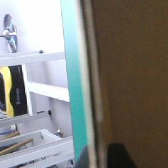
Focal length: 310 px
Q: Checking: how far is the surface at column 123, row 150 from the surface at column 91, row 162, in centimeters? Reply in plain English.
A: The segment joining the surface at column 123, row 150 and the surface at column 91, row 162 has a length of 1.5cm.
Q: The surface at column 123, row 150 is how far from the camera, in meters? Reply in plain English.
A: The z-distance from the camera to the surface at column 123, row 150 is 0.109m.
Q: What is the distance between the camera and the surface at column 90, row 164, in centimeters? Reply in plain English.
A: The surface at column 90, row 164 has a depth from the camera of 9.8cm.
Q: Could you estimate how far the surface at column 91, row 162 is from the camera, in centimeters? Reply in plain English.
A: Along the camera's viewing axis, the surface at column 91, row 162 is 9.9cm out.
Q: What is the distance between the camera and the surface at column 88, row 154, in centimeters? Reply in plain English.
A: The surface at column 88, row 154 sits 10.6cm from the camera.
